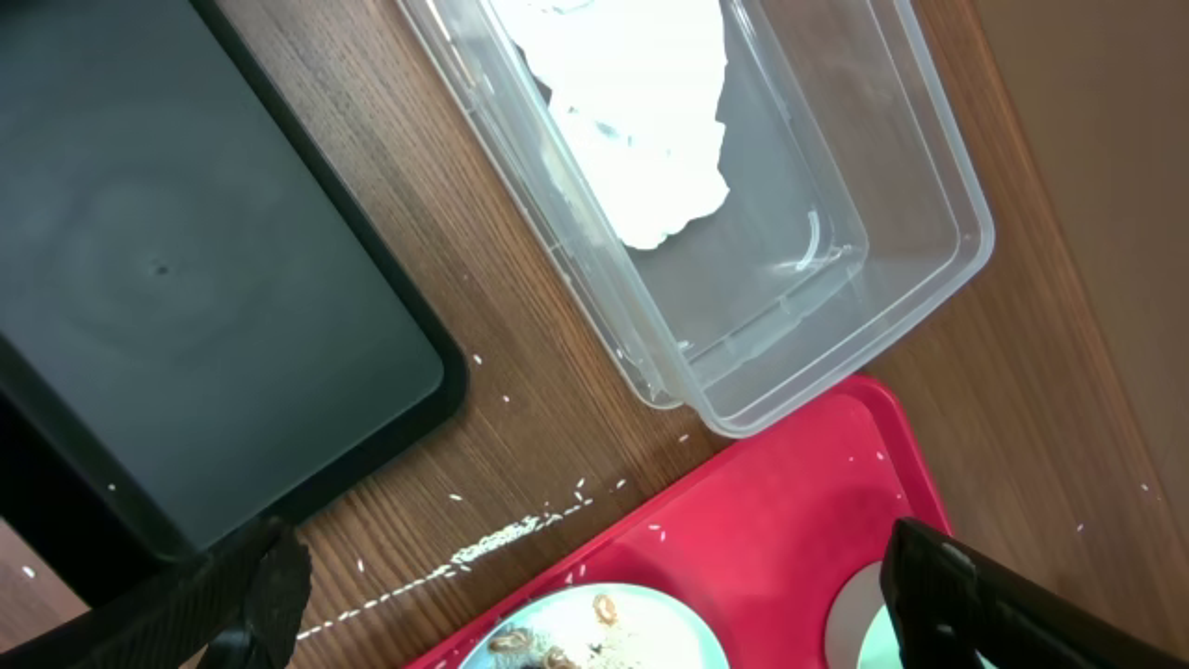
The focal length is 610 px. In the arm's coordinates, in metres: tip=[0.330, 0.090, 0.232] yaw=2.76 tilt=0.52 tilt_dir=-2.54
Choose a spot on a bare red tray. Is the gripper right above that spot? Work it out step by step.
Bare red tray: at (749, 541)
Where the gripper would land: (456, 384)
Error right in the image ≈ 0.187 m
Error up in the image ≈ -0.106 m
Image right, in the arm's axes = (cos(yaw), sin(yaw)) = (cos(2.76), sin(2.76)) = (-0.928, 0.372)
Image up, in the arm's axes = (-sin(yaw), cos(yaw)) = (-0.372, -0.928)
Move = error right × image right + error up × image up = 0.187 × (-0.928, 0.372) + (-0.106) × (-0.372, -0.928) = (-0.134, 0.168) m
Target = tip + move = (0.330, 0.090) + (-0.134, 0.168) = (0.196, 0.258) m
Distance to move = √((-0.134)² + 0.168²) = 0.215 m
Lined up (within 0.02 m)? 0.215 ≥ 0.02, so no
